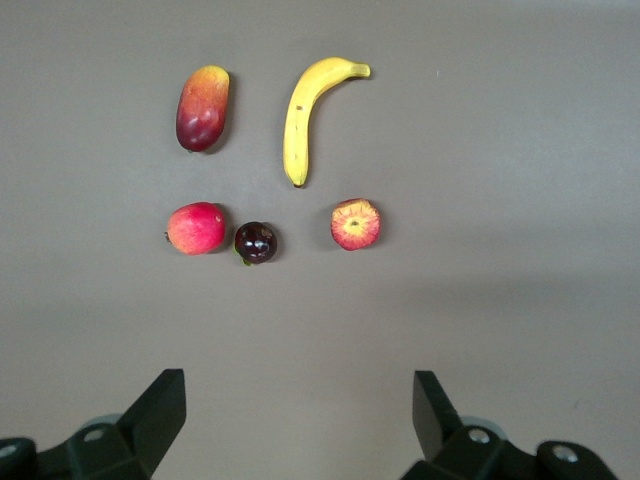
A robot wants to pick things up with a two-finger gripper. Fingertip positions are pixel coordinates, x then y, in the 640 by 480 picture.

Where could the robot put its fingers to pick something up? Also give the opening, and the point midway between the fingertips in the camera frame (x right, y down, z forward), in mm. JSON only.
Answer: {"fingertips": [[324, 222], [385, 225]], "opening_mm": 85, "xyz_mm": [45, -28, 541]}

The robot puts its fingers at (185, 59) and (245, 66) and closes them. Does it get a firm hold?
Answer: No

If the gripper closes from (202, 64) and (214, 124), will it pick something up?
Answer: No

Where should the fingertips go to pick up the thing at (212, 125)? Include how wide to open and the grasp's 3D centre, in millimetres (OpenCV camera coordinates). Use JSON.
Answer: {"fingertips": [[175, 106], [235, 118]], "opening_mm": 89, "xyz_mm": [-168, -188, 550]}

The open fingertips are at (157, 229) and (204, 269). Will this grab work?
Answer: No

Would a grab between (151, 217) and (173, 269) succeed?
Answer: No

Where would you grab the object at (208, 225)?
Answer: [[193, 197], [205, 258]]

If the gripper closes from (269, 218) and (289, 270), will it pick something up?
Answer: No

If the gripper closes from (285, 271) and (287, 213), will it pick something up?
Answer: No

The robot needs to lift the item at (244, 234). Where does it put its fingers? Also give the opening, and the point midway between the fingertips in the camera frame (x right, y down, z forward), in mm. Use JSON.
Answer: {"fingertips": [[247, 216], [268, 267]], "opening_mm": 81, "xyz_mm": [-95, -4, 566]}

